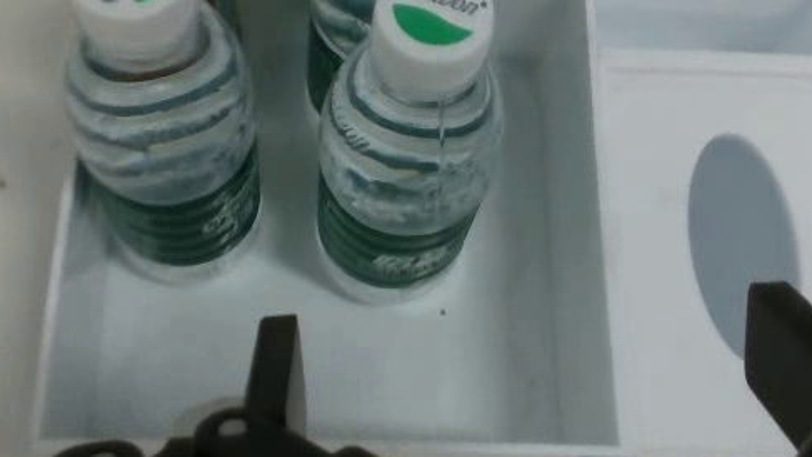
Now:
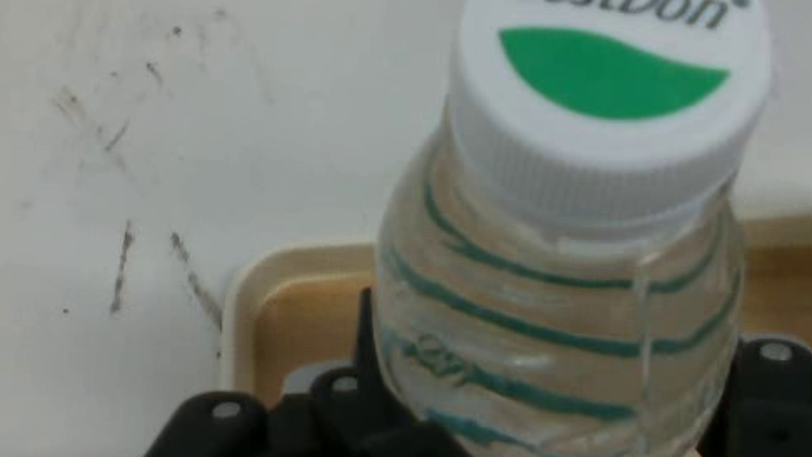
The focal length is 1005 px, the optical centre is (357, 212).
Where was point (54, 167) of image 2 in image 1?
out of view
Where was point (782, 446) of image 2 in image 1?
on the gripper
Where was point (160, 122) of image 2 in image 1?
out of view
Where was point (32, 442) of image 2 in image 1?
out of view
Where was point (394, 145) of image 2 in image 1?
out of view
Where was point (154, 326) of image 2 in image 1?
out of view
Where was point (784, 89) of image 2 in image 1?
out of view
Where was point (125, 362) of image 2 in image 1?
out of view
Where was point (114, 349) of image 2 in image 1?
out of view
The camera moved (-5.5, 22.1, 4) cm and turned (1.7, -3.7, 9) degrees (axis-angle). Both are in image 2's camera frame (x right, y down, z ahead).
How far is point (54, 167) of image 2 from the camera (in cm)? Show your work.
Match in image 1: out of view, so can't triangulate
Estimated depth ≈ 33.0 cm
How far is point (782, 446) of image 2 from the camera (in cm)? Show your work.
Match in image 1: it moves with the camera, so can't triangulate
Estimated depth ≈ 11.6 cm
